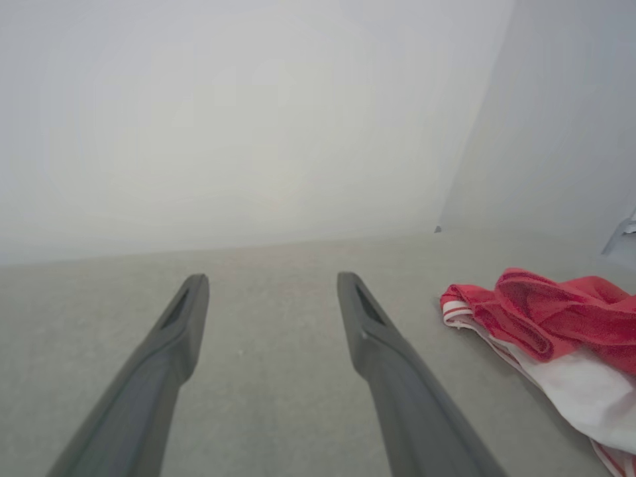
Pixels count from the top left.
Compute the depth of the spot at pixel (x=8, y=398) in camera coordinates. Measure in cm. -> Depth: 16.6 centimeters.
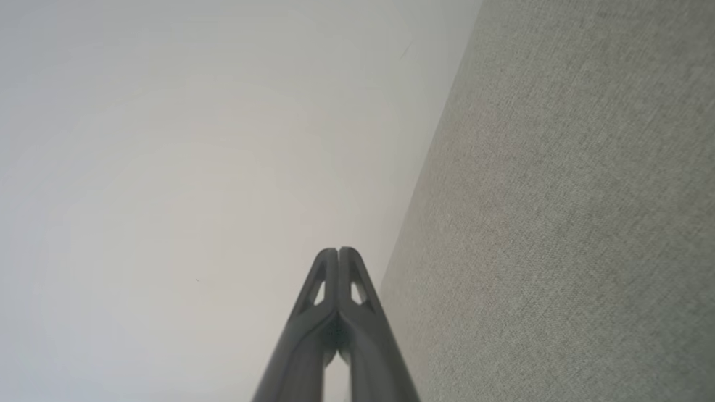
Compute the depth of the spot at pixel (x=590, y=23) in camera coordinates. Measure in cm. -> Depth: 18.5 centimeters.
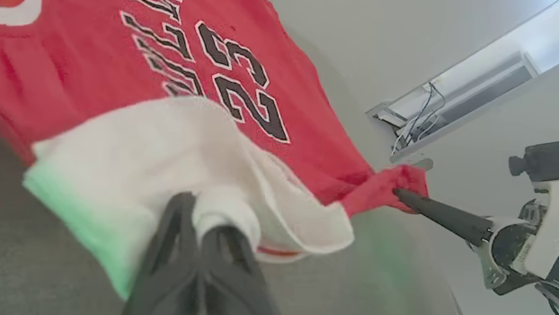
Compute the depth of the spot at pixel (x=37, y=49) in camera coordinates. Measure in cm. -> Depth: 18.2 centimeters.
